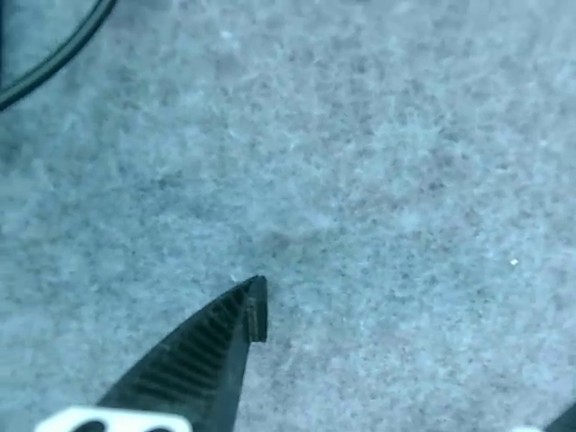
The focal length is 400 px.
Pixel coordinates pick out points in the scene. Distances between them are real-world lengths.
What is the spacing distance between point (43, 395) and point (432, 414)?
119 millimetres

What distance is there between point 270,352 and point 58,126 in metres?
0.09

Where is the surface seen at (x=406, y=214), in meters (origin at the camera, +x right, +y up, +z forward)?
(0.031, 0.001, 0.116)

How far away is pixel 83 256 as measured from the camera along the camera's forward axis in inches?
4.53

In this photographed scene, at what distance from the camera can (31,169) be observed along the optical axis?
0.362 feet

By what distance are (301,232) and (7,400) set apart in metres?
0.10

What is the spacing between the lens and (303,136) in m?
0.11

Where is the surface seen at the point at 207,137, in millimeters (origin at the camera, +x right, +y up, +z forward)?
(-25, 21, 110)

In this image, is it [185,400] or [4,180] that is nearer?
[185,400]

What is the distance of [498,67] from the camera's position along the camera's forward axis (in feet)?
0.36

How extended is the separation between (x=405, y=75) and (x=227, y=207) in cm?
6.0

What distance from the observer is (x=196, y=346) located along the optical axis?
93mm

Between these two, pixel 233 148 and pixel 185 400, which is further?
pixel 233 148

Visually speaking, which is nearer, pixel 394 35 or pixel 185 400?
pixel 185 400

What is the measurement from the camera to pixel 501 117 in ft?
0.37

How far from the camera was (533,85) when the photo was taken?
110 mm

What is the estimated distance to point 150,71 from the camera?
4.20 inches

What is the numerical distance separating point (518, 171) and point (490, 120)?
0.02m

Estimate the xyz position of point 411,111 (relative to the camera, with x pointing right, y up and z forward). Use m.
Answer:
(0.031, 0.029, 0.111)

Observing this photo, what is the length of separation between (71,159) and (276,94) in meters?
0.06

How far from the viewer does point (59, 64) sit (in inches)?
3.57
